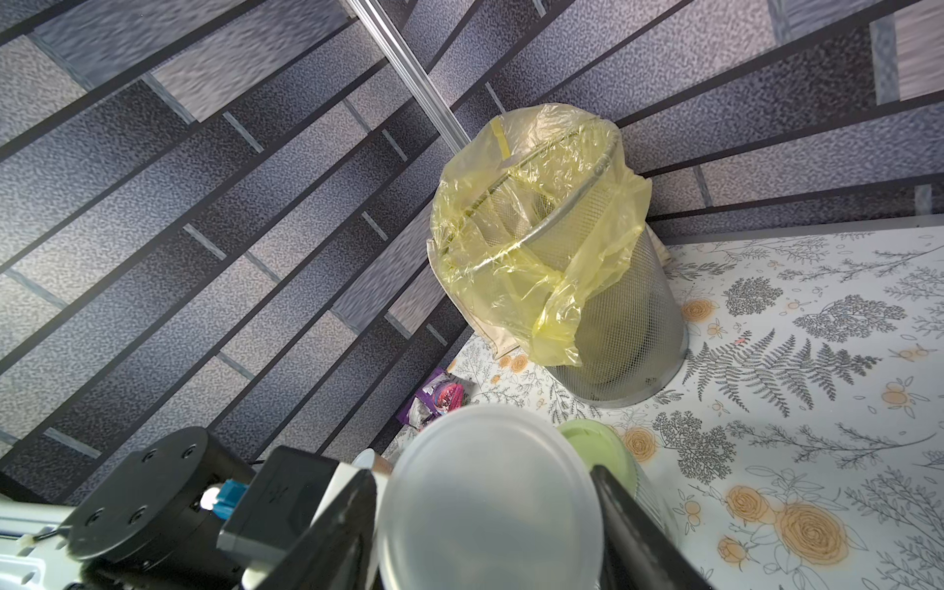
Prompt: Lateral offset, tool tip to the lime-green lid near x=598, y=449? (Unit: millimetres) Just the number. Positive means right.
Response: +96

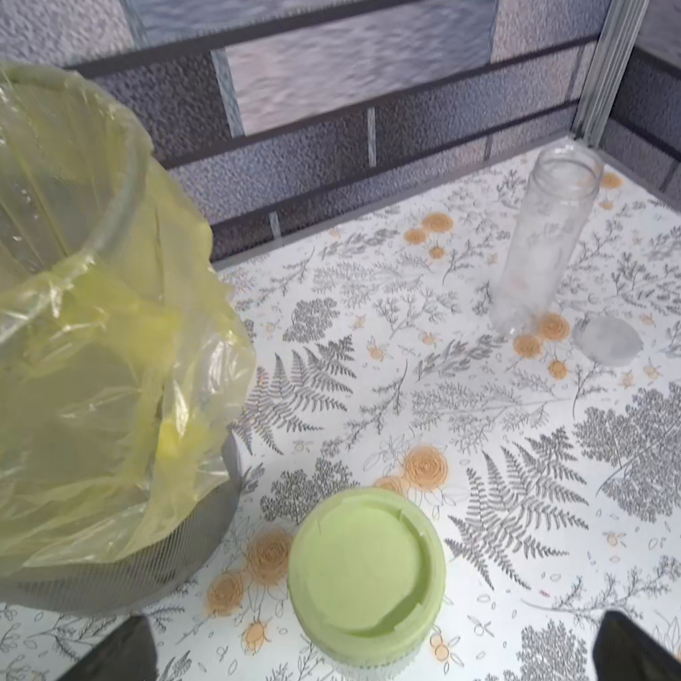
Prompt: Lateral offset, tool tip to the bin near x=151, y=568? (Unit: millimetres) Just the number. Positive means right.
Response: -149

